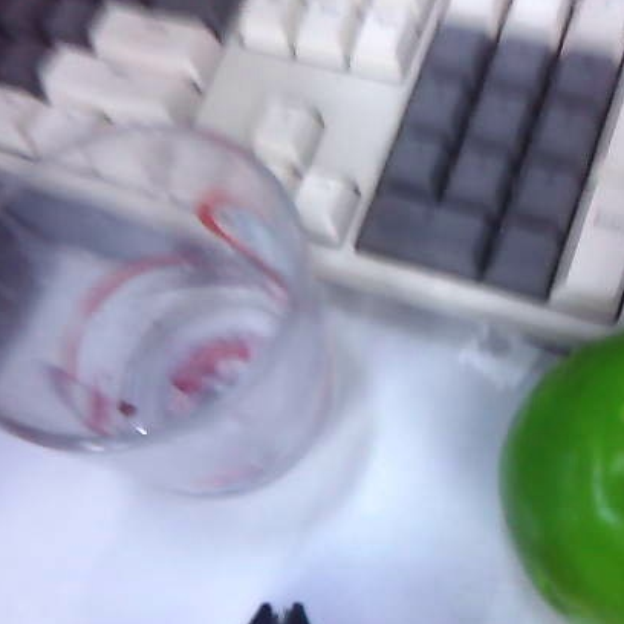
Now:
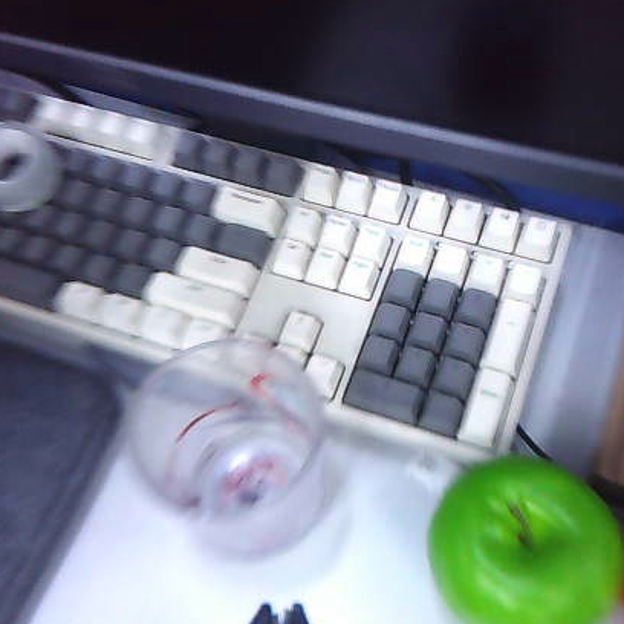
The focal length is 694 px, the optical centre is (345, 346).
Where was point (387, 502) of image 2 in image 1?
[430, 409]
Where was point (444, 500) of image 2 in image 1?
[530, 407]
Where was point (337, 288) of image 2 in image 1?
[347, 64]
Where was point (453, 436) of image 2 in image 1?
[544, 297]
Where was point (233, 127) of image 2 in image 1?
out of view
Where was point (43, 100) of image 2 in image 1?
out of view
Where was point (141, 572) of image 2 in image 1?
[54, 515]
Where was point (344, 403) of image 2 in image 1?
[360, 248]
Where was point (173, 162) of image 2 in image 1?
out of view
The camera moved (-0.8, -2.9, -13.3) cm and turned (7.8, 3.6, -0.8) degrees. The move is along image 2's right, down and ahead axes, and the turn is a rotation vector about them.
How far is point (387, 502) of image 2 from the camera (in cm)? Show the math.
Match in image 1: (430, 409)
Lens distortion: small
With the camera's turn undone = (430, 409) rotated by (-7.8, -3.6, 0.8) degrees = (386, 506)
Shift in y = 506 - 502 = 4 px, too small to triangulate
Depth ≈ 35.7 cm
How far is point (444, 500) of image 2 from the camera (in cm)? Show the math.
Match in image 1: (530, 407)
Lens distortion: small
With the camera's turn undone = (530, 407) rotated by (-7.8, -3.6, 0.8) degrees = (486, 505)
Shift in x = 486 - 444 = 42 px
Pixels from centre = 486 - 345 = 141 px
Depth = (focal length × move right - pixels from centre × move ahead) / shift = (694 × (-0.8) - 141 × (-13.3)) / 42 = (-555.2 - (-1875.3)) / 42 = 1320.1 / 42 = 31.4 cm
